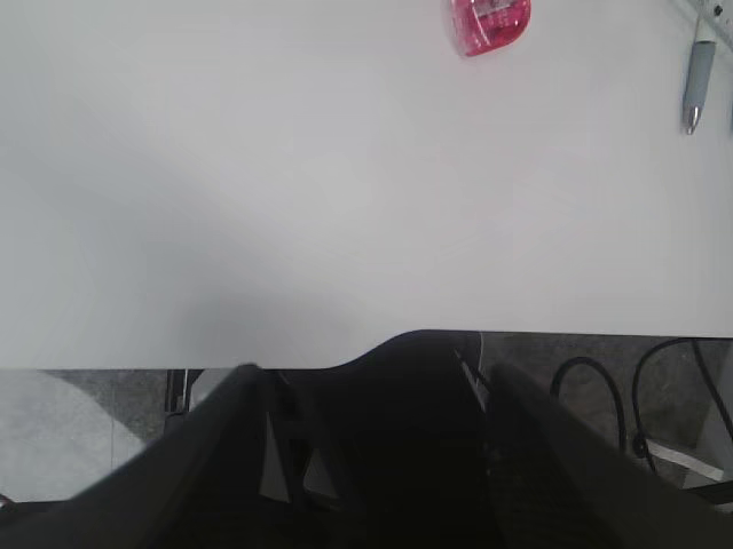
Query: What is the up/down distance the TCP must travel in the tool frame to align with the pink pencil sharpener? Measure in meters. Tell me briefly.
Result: Looks like 0.079 m up.
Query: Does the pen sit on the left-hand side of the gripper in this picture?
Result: no
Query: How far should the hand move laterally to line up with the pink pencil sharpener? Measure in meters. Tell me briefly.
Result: Estimate: 0.058 m to the right.
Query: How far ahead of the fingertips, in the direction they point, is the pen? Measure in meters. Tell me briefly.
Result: Still 0.272 m.
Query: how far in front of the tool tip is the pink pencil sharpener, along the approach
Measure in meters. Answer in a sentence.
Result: I'd say 0.216 m.
